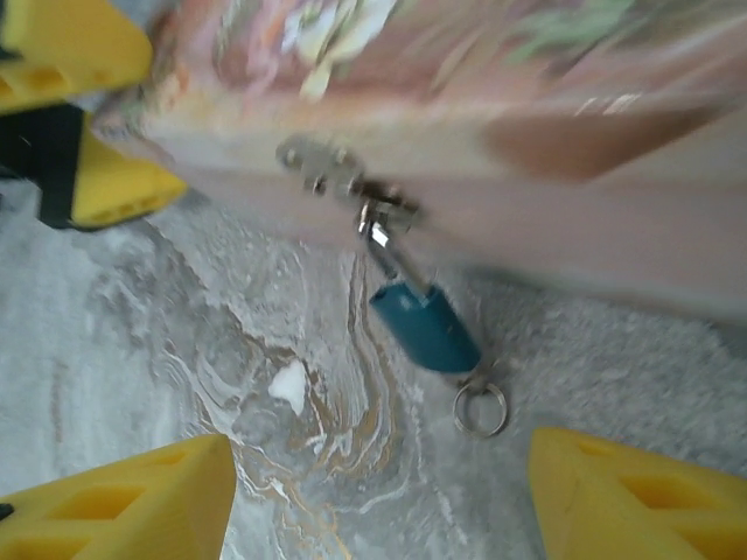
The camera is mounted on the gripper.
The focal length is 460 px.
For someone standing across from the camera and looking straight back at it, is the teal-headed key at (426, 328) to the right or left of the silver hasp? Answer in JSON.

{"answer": "left"}

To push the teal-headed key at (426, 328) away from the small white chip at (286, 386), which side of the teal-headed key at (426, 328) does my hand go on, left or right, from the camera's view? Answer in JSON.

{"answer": "left"}

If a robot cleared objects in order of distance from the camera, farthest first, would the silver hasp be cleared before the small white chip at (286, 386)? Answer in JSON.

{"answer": "no"}

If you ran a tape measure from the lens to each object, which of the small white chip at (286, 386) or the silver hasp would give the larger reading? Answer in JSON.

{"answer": "the small white chip"}

